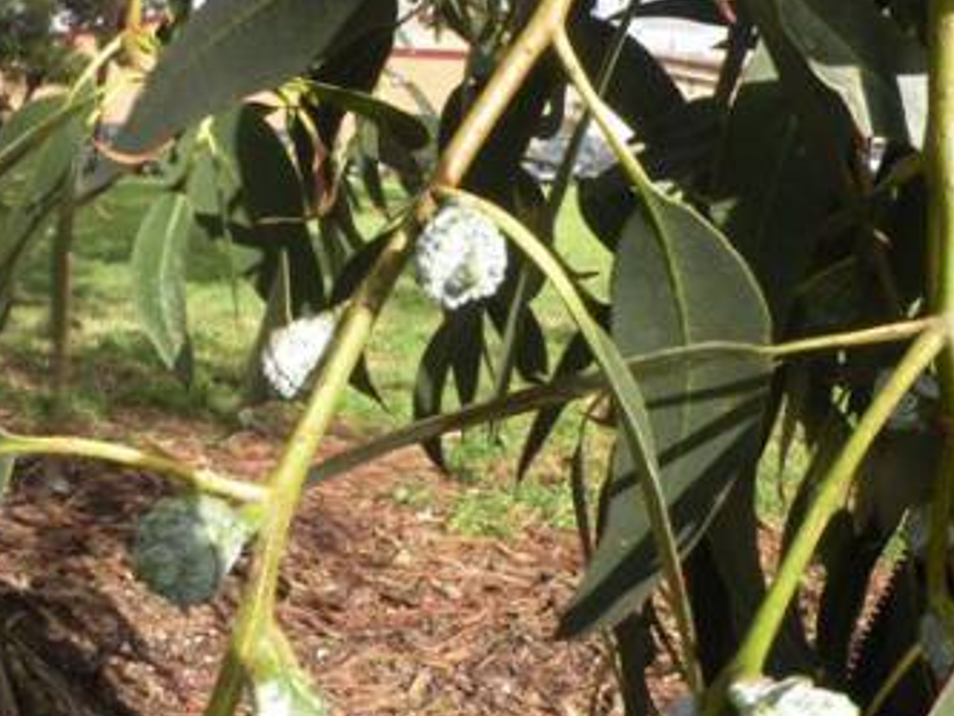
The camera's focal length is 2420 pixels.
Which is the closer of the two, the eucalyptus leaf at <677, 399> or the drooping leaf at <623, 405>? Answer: the drooping leaf
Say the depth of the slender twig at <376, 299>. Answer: 69.6 centimeters
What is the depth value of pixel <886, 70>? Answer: 80.8 centimeters
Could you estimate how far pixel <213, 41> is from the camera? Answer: 77.1 centimeters
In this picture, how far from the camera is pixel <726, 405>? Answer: 80.0 centimeters
